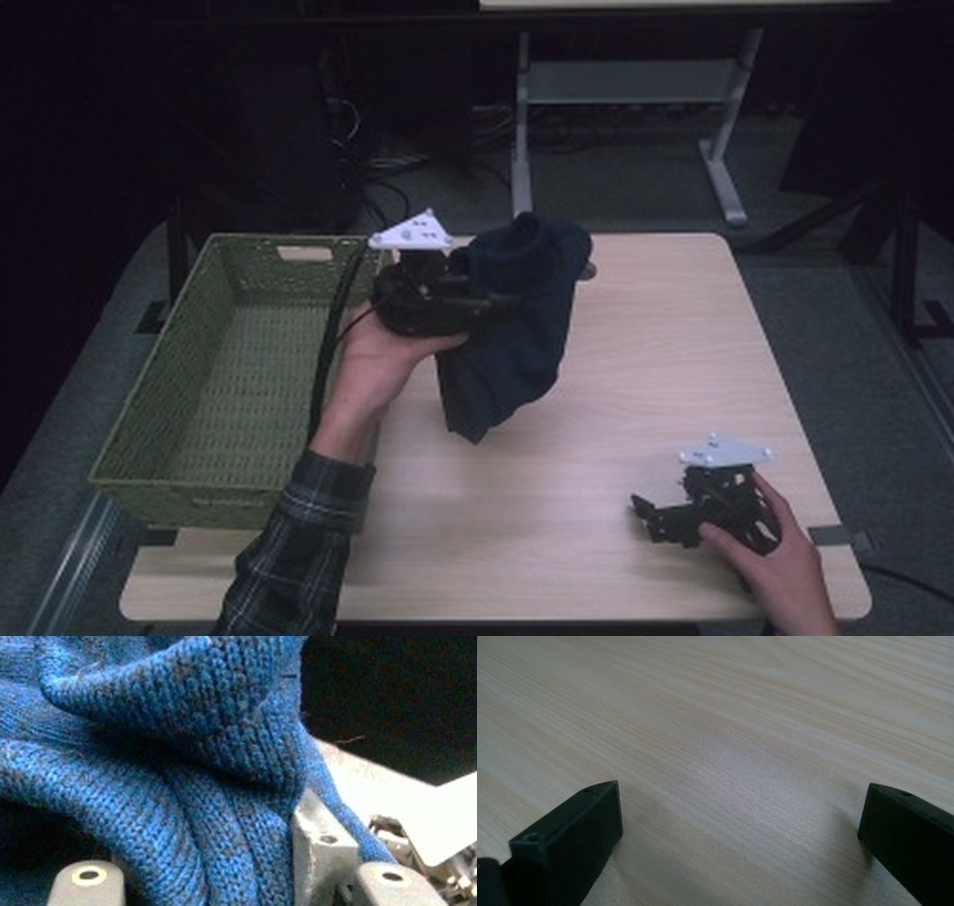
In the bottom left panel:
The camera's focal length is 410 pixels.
Prompt: Find the depth of the blue knit at (90,768). (Unit: meters)
Response: Approximately 0.078 m.

Prompt: how far is the surface at (453,729) from the blue knit at (90,768) in real life
(Unit: meters)
Response: Close to 0.846 m.

Prompt: which of the surface at (453,729) and the surface at (233,764) does the camera see from farther away
Response: The surface at (453,729) is farther.

Prompt: Tell me the distance between the surface at (365,743) and the surface at (117,714). (Unit: meters)
Response: The distance is about 0.888 m.

Prompt: Work out how far the surface at (236,794) is from the camera's viewpoint. (Unit: meters)
Response: Close to 0.087 m.

Prompt: From this vantage point, how far off is the surface at (99,819)? (Unit: meters)
Response: Somewhere near 0.073 m.

Prompt: Please report the distance between the lens and the surface at (365,743). (Unit: meters)
Response: Estimated at 0.913 m.

